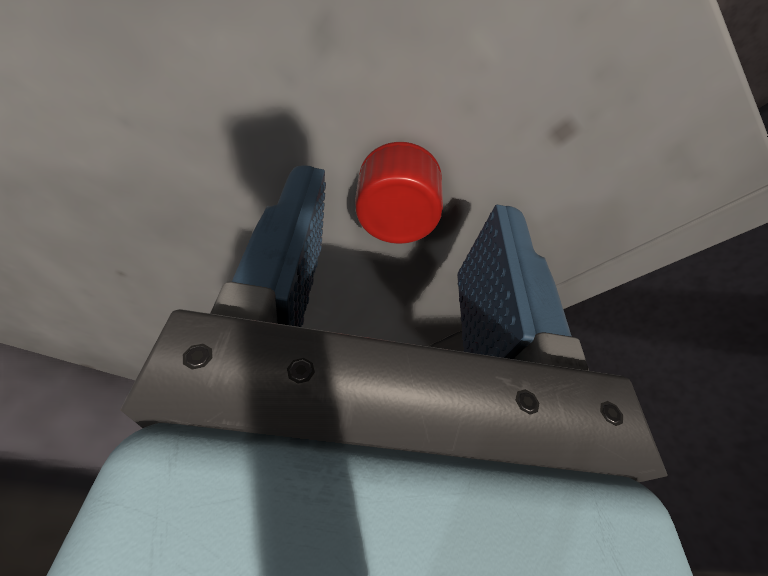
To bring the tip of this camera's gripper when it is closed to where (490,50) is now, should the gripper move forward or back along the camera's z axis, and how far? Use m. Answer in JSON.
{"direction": "back", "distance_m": 0.020}

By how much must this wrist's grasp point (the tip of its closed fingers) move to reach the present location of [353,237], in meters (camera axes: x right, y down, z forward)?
(-0.021, -0.003, 0.046)

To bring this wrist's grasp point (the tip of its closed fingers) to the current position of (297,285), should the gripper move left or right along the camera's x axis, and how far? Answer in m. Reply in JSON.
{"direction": "left", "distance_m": 0.027}

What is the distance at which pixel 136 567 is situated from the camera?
4.3 centimetres

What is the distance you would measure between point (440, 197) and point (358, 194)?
0.100ft

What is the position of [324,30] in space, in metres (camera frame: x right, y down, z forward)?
(-0.018, -0.079, 0.107)

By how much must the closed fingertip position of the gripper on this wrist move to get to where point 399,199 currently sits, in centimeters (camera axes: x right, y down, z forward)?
(0.0, -1.1, -0.1)

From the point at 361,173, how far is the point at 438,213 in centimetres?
3.4

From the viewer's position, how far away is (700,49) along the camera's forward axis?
10.5 cm

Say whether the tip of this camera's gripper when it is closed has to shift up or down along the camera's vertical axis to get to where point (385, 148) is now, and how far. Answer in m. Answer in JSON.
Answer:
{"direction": "up", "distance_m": 0.031}

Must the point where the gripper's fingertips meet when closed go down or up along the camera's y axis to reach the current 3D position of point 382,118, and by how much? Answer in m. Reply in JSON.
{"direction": "up", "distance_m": 0.040}

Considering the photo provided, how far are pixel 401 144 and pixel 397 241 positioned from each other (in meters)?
0.037

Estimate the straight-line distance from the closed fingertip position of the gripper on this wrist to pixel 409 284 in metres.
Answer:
0.076

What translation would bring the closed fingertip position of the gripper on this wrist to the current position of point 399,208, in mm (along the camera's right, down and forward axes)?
(0, -8, 3)

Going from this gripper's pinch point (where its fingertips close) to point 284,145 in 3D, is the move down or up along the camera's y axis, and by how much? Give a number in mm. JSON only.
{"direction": "up", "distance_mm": 34}

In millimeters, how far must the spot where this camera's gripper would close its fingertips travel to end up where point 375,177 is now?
20

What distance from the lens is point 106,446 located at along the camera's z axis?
0.313 meters

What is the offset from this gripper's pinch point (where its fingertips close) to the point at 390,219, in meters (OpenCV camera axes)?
(-0.003, -0.005, 0.007)

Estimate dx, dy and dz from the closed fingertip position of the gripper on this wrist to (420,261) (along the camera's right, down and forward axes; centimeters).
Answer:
(1.3, 0.8, 5.7)

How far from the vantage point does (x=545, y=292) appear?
0.095 m
